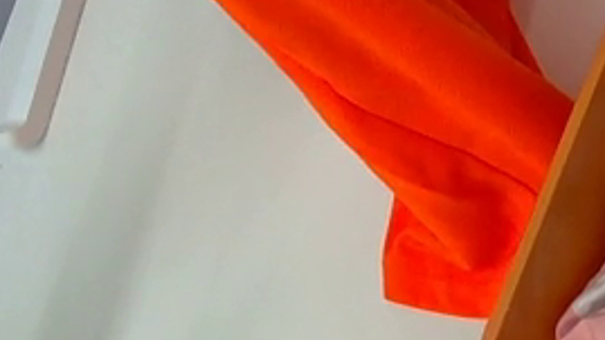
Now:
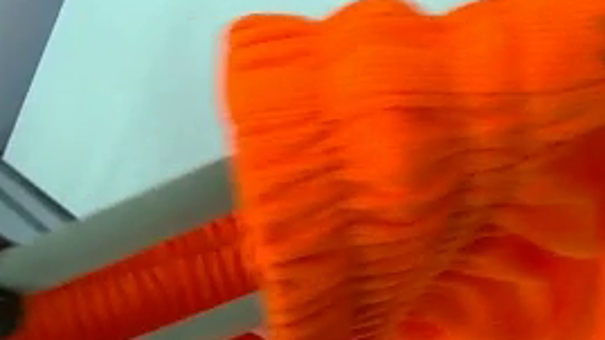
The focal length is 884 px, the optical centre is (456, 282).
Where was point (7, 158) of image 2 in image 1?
out of view
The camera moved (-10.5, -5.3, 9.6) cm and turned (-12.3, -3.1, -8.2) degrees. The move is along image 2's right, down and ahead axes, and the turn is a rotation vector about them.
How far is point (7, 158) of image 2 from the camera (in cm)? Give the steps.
In image 1: out of view, so can't triangulate
Depth ≈ 68.9 cm
